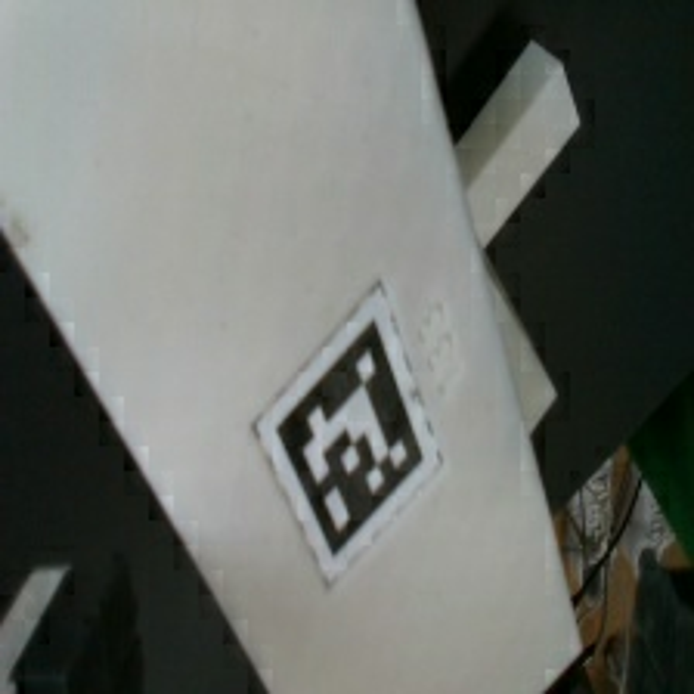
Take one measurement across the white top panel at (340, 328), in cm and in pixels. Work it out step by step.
Real size ≈ 6.4 cm
Edge pixels: (95, 390), (492, 291)
Size in pixels = √((492 - 95)² + (390 - 291)²) = 409 px
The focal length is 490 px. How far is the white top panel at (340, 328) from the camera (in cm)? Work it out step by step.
Distance from the camera = focal length × real size / size in pixels = 490 × 6.4 / 409 = 7.7 cm
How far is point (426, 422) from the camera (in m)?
0.09
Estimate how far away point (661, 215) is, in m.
0.28
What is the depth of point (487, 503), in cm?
9.7
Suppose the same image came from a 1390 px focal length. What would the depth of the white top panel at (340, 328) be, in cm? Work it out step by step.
Distance from the camera = focal length × real size / size in pixels = 1390 × 6.4 / 409 = 21.8 cm
